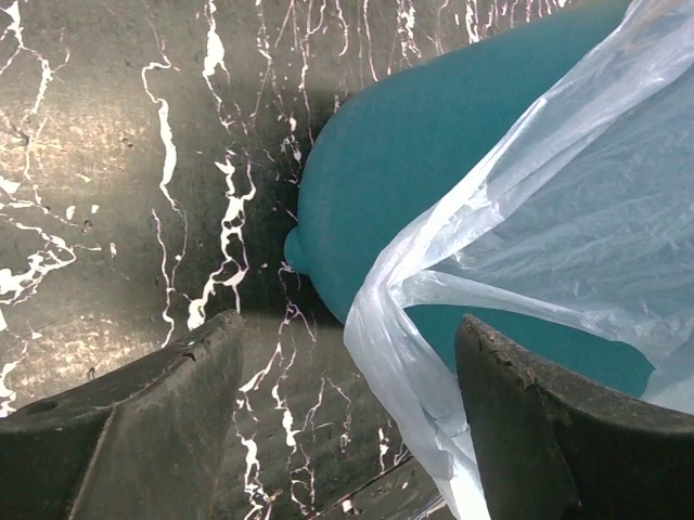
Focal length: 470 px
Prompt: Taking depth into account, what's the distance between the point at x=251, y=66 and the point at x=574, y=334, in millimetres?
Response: roughly 254 millimetres

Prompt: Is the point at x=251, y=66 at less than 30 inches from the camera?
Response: yes

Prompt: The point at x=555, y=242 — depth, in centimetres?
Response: roughly 16.9 centimetres

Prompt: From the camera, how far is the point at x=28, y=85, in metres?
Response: roughly 0.229 metres

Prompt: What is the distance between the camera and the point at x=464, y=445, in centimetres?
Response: roughly 13.9 centimetres

